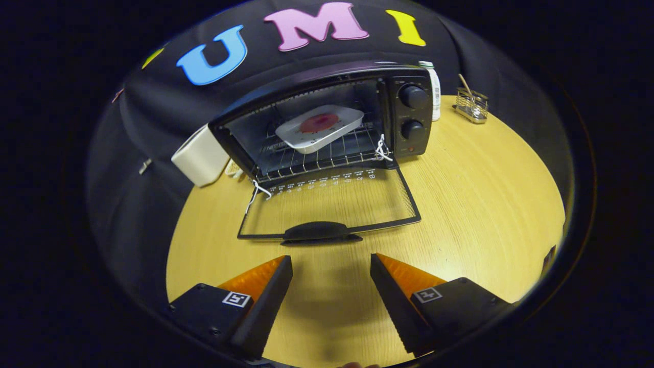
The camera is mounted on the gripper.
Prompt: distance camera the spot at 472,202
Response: The spot at 472,202 sits about 0.194 m away.

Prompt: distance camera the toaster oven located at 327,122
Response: The toaster oven located at 327,122 sits about 0.310 m away.

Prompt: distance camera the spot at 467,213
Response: The spot at 467,213 sits about 0.188 m away.

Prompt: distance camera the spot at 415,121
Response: The spot at 415,121 sits about 0.200 m away.

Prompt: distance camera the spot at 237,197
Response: The spot at 237,197 sits about 0.344 m away.

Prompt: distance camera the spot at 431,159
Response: The spot at 431,159 sits about 0.274 m away.

